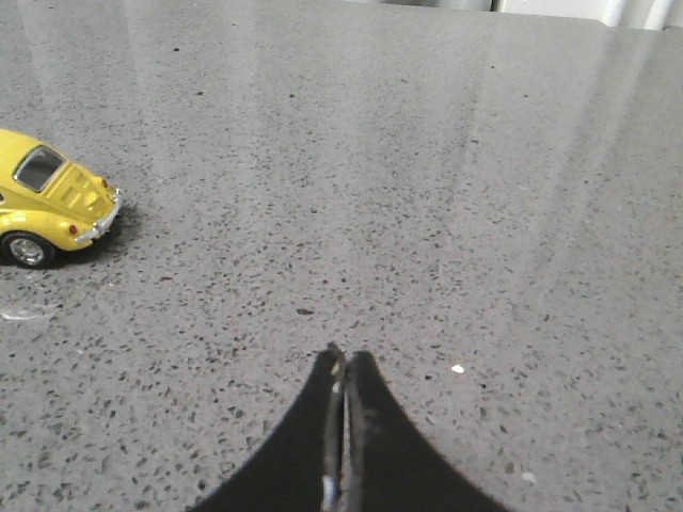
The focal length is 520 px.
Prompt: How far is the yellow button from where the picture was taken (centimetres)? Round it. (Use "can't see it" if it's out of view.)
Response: can't see it

